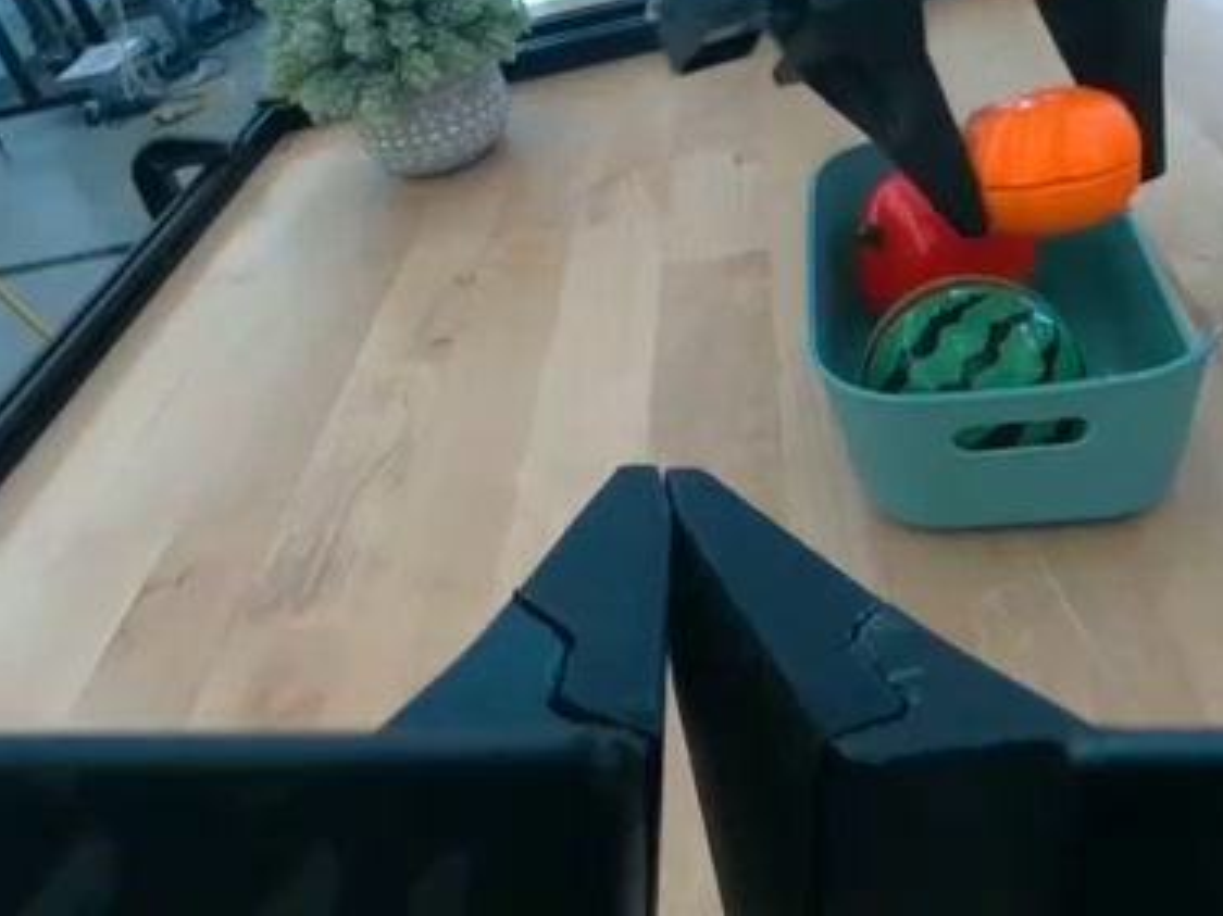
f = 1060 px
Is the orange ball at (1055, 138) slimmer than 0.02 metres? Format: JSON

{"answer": false}

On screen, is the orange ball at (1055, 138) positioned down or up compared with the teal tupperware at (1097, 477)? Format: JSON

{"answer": "up"}

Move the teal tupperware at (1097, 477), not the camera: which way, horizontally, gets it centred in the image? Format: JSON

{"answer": "left"}

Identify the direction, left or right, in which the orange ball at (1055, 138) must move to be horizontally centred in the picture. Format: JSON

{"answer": "left"}

